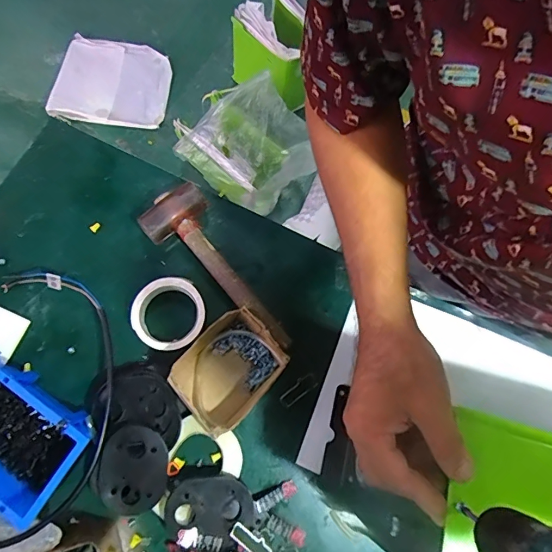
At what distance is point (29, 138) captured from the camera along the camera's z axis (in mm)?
1405

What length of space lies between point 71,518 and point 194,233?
0.393 m

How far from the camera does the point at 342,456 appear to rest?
23.87 inches

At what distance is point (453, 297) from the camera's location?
569 millimetres

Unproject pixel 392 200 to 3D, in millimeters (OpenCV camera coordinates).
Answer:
(100, -66, 374)

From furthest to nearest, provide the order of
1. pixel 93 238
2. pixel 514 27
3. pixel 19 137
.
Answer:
pixel 19 137 → pixel 93 238 → pixel 514 27

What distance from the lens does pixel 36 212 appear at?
24.05 inches

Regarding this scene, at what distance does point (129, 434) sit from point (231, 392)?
0.137 meters

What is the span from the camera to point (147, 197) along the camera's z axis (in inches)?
25.63

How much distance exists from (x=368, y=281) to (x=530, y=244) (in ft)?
0.372

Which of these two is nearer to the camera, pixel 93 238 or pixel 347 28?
pixel 347 28

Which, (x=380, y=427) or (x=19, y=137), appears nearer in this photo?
(x=380, y=427)

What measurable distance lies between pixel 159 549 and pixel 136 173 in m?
0.510

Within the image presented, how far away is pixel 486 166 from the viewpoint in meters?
0.262

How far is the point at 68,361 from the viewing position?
589 mm

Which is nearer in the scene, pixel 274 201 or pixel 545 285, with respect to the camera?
pixel 545 285

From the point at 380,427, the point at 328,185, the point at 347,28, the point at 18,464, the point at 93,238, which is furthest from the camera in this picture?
the point at 93,238

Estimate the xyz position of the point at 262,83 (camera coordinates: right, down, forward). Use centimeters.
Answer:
(-3.4, -50.1, 107.0)

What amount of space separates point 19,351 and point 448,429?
0.538 meters

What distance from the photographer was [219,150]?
1.162 meters

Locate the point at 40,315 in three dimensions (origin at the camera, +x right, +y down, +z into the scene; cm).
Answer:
(-33.5, 5.4, 59.8)

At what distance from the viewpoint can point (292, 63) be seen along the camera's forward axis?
4.231ft

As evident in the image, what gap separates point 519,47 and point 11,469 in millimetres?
649
